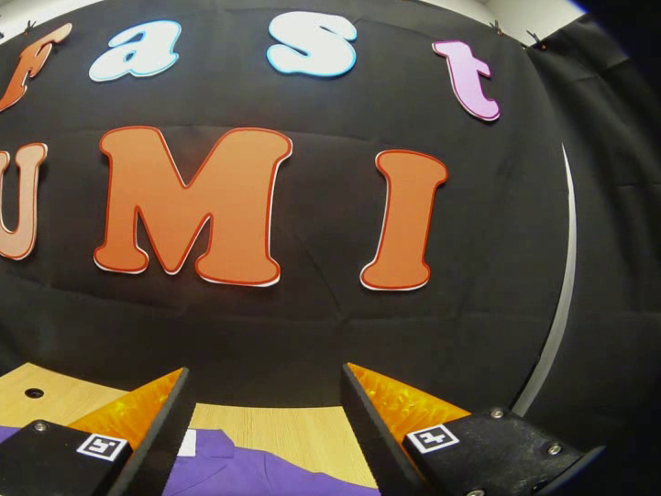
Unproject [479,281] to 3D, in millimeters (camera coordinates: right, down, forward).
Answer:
(359, 85, 636)

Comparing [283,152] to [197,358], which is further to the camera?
[197,358]

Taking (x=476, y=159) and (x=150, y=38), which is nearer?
(x=150, y=38)

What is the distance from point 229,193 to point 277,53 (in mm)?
323

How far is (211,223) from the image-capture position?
449 mm

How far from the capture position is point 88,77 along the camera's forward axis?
1.117 feet

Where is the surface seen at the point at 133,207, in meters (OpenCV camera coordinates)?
(-0.322, -0.079, 0.407)

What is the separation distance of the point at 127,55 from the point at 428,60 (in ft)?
2.095

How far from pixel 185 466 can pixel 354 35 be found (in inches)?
39.72

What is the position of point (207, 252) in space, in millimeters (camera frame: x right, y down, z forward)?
(-202, 9, 460)

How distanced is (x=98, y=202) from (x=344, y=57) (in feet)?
1.834

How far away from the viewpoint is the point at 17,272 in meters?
0.366

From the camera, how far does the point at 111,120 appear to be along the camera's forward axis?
0.369m

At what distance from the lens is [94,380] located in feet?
1.619

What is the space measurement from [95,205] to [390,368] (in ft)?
2.419

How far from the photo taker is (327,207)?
50.0 centimetres

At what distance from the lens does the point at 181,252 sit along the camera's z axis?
1.471ft

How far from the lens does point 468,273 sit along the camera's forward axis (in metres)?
0.622

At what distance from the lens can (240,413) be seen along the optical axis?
23.11 inches

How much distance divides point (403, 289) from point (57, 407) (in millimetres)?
835
